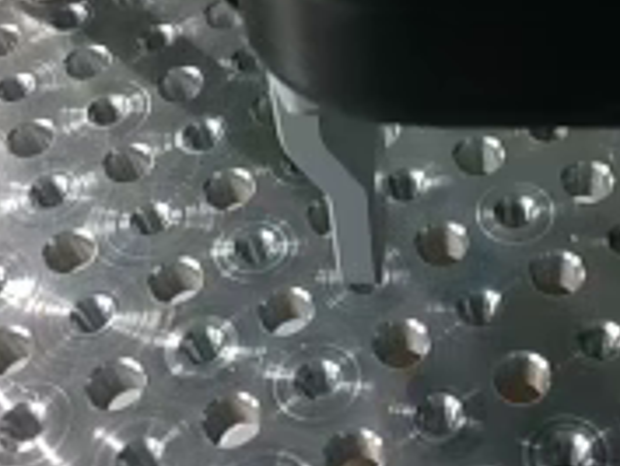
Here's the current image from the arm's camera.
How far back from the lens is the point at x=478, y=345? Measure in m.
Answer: Around 0.167 m.
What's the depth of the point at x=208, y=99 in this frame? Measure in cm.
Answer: That's 20.5 cm.
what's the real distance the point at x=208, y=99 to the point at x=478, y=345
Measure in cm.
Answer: It's about 7.4 cm.
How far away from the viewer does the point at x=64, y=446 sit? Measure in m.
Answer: Roughly 0.169 m.
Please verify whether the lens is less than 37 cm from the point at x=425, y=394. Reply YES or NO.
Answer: YES.
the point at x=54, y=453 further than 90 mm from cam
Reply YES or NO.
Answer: YES.
